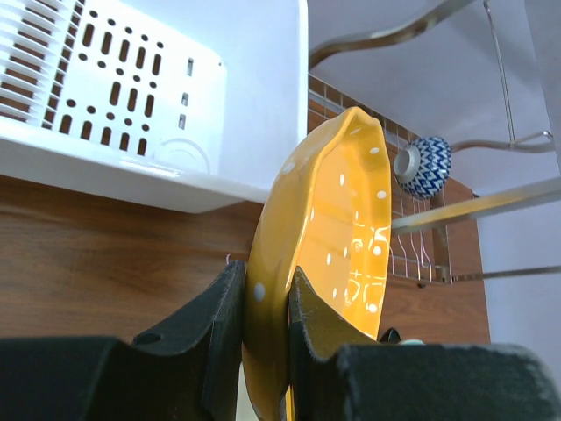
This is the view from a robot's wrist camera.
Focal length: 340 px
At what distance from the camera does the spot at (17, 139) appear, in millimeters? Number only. 182
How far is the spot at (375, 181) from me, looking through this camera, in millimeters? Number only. 251
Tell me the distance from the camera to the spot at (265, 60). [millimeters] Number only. 394
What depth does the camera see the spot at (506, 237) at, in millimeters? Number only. 905
